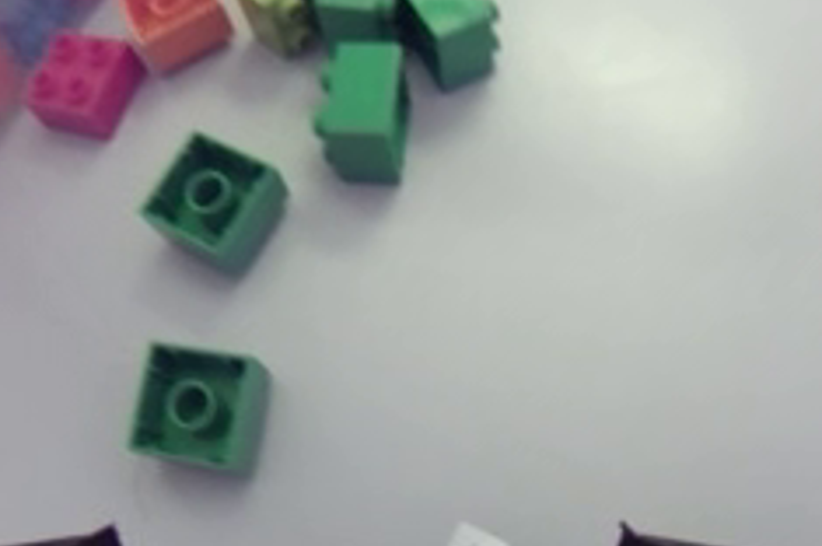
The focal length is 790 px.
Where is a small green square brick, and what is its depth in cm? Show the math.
Pixel: (201, 404)
Edges: (189, 464), (212, 351)
Span in the image = sqrt((212 - 189)**2 + (464 - 351)**2) = 115 px
True span ~ 3.4 cm
Distance = focal length * true span / span in the image = 790 * 3.4 / 115 = 23.4 cm
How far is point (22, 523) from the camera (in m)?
0.233
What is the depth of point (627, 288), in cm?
22.4
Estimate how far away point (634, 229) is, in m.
0.228
